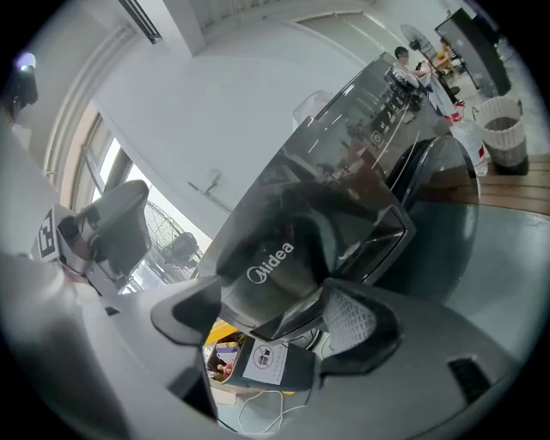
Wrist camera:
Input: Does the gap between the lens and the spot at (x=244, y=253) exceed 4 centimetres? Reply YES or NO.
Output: YES
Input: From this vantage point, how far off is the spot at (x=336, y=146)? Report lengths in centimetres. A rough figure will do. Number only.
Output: 6
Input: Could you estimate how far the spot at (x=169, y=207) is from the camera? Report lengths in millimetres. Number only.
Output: 852
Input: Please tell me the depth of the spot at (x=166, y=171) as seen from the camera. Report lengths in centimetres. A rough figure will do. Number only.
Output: 82
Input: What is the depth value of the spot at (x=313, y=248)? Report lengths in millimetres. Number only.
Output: 70
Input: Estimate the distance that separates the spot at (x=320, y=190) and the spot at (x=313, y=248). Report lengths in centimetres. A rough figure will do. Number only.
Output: 3
